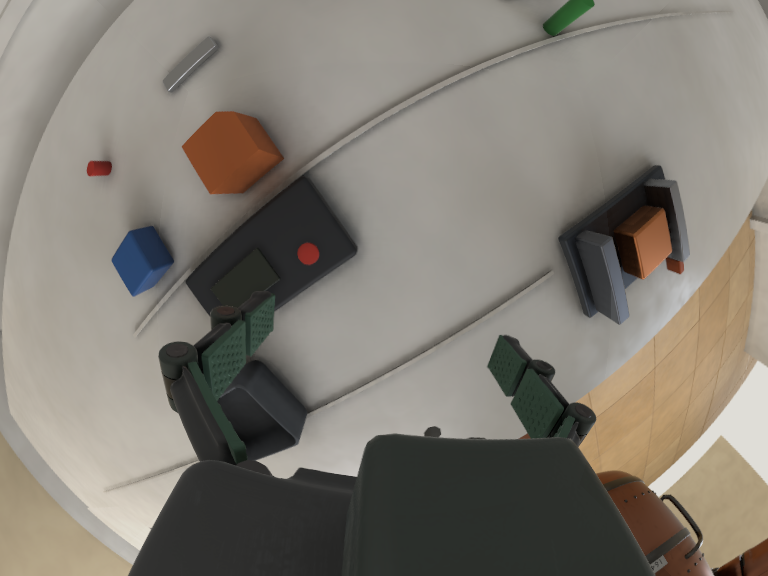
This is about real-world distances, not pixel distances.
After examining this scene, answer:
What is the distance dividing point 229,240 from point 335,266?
8.6 cm

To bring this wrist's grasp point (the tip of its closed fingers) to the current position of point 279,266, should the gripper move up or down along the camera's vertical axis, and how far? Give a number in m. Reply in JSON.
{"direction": "up", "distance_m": 0.043}

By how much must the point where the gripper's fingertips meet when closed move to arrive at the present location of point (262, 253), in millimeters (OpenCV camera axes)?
(-92, -53, 31)

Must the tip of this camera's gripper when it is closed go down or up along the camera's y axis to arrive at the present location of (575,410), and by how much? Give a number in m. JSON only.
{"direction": "down", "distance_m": 0.026}

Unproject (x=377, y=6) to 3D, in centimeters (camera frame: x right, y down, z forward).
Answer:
(-0.5, -22.9, 15.7)

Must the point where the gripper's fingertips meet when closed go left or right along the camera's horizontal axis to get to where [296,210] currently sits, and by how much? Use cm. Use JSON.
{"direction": "left", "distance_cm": 6.4}

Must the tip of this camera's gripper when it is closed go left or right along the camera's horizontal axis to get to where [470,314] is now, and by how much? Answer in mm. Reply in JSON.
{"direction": "right", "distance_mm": 72}

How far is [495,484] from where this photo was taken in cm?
2.4

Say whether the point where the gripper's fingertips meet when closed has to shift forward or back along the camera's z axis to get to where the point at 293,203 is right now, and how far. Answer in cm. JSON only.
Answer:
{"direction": "forward", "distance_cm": 2.1}

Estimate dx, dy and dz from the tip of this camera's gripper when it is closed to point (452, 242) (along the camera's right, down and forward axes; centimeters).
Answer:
(5.1, -6.3, 5.0)

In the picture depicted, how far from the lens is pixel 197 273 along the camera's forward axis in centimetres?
20.5

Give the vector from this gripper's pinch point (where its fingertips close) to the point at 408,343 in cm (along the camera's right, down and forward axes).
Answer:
(1.9, 2.0, 7.6)

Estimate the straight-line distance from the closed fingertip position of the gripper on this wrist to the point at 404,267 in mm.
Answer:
72

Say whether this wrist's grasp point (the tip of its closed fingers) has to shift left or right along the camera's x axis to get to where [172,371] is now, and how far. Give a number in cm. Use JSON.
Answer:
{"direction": "left", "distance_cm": 7.7}

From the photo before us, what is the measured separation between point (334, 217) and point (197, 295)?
136 mm

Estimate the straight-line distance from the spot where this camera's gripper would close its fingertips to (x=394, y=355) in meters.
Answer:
0.086

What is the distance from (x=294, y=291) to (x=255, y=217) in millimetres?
63

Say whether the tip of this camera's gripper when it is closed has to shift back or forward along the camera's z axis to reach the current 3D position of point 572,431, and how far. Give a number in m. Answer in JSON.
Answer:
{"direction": "back", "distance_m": 0.083}

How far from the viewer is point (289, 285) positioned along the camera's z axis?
0.210 metres

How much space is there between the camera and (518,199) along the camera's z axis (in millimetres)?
209
